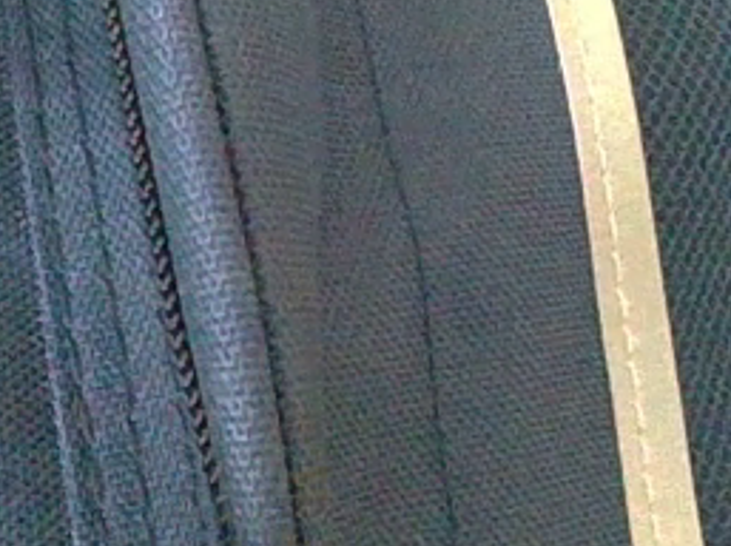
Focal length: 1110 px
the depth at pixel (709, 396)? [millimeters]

134mm.

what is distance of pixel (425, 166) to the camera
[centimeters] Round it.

13cm.

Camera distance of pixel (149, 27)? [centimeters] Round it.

8cm.

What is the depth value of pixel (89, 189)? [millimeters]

92mm.

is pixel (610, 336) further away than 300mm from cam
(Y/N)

N.

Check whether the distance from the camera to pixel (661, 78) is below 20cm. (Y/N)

Y.

